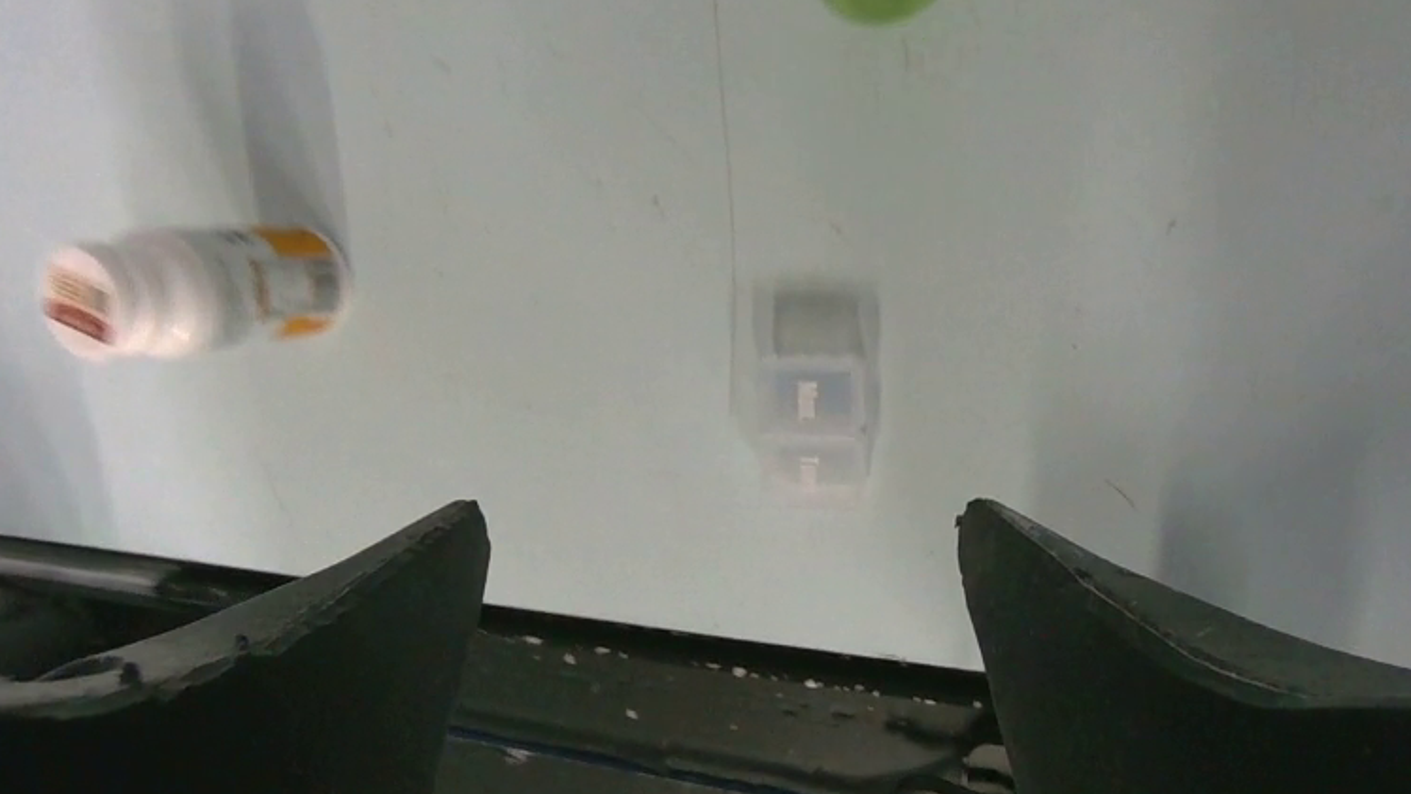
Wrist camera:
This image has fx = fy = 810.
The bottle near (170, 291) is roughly 5 centimetres across.
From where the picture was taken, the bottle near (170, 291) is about 29 centimetres away.
